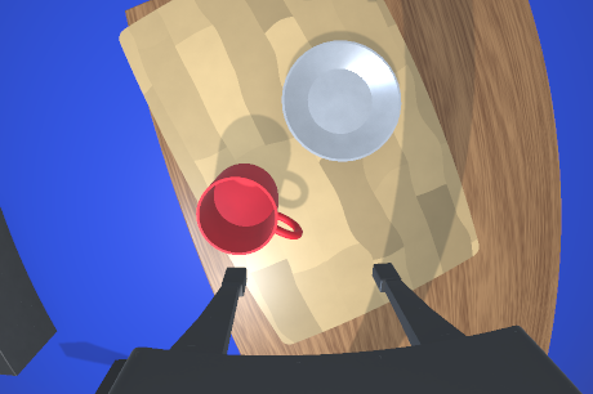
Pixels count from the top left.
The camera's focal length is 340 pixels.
To center on the spot at (284, 287), the arm must translate left.
For a straight-on approach to the spot at (462, 57), shift the end effector 24.2cm right and 15.4cm up.
In the wrist camera image, pointing straight at the plate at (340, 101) requires the gripper to move up.
Before approaching the spot at (411, 103), the arm must first move 16.1cm right and 8.3cm up.
